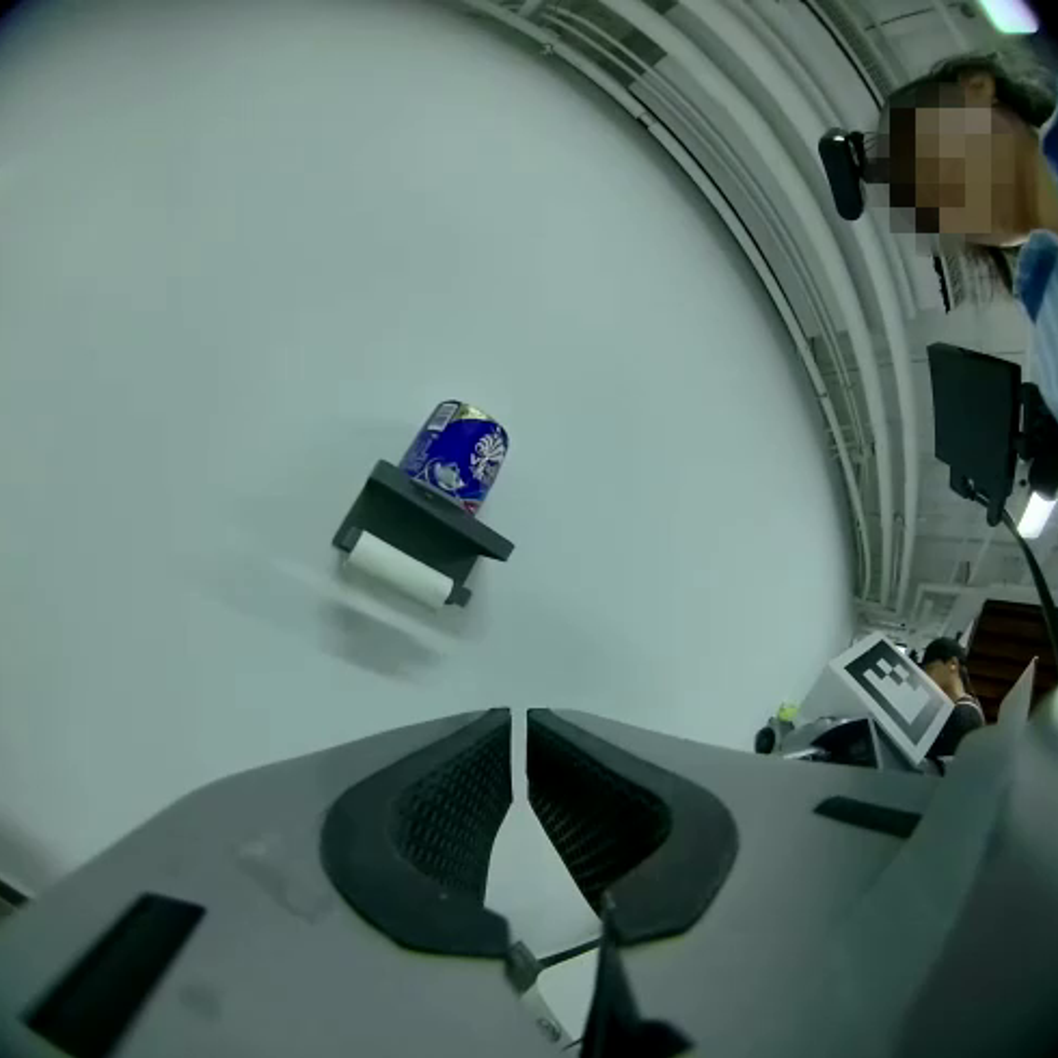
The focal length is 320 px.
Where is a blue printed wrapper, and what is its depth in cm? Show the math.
Pixel: (456, 454)
Opposite edges: (422, 430), (496, 474)
Span in the image = sqrt((496 - 422)**2 + (474 - 430)**2) = 86 px
Actual span ~ 8.9 cm
Depth = focal length * actual span / span in the image = 320 * 8.9 / 86 = 33.1 cm
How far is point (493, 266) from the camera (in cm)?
41.0
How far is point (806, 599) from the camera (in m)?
1.267
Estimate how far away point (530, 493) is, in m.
0.467
